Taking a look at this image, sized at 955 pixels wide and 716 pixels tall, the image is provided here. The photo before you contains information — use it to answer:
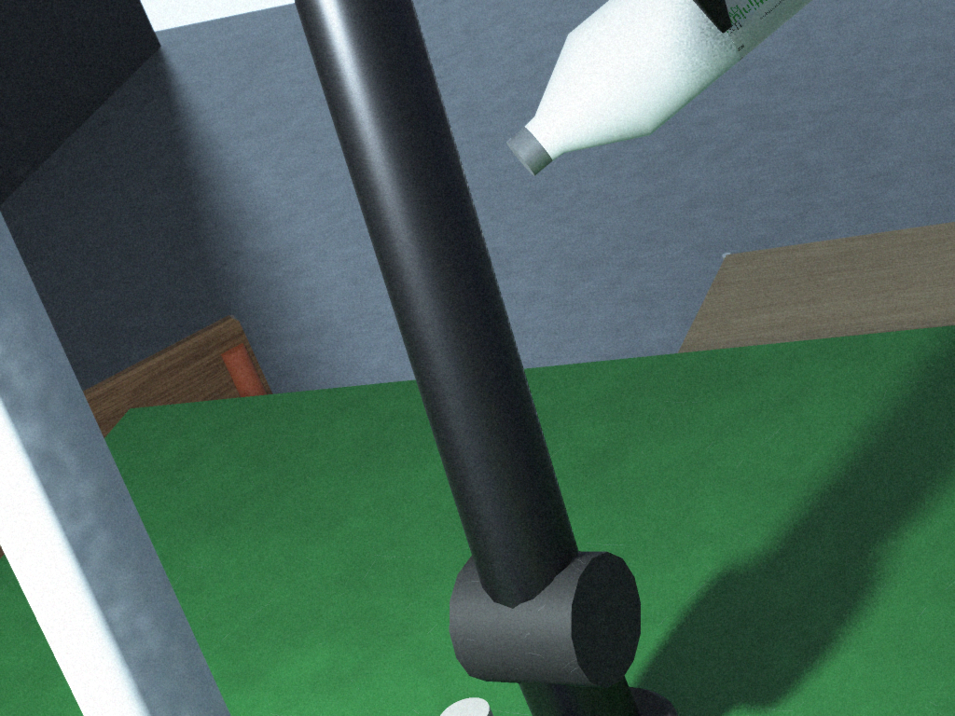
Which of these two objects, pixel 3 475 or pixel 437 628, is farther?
pixel 437 628

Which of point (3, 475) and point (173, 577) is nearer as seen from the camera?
point (3, 475)

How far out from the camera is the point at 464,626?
1339 millimetres

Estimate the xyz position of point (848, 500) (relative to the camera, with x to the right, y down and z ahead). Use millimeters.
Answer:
(259, 100, 1584)

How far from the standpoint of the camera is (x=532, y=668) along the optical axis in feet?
4.346

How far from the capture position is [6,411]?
0.925 metres

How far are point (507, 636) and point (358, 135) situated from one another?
31.1 cm

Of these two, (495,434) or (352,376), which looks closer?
(495,434)

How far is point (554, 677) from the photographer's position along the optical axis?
132.3cm

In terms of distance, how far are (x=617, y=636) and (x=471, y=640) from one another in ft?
0.284

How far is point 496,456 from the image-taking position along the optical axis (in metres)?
1.283

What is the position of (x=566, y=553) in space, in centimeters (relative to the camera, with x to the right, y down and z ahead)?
(5.2, 11.4, 131.9)

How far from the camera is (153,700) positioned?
0.979 m

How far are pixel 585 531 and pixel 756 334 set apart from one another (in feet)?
2.816

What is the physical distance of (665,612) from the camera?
154.5cm

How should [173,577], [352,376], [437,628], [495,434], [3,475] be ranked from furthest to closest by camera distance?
[352,376] > [173,577] > [437,628] > [495,434] > [3,475]

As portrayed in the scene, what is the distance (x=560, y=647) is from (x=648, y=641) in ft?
0.758

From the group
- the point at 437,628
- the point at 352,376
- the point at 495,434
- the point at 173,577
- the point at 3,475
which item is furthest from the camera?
the point at 352,376

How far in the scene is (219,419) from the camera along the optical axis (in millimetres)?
2049

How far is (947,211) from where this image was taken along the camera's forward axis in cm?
397.2

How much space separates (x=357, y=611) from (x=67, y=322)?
339.1 centimetres

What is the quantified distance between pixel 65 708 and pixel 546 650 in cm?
54.4

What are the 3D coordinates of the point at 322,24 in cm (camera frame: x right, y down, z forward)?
(-8.2, -17.7, 119.9)
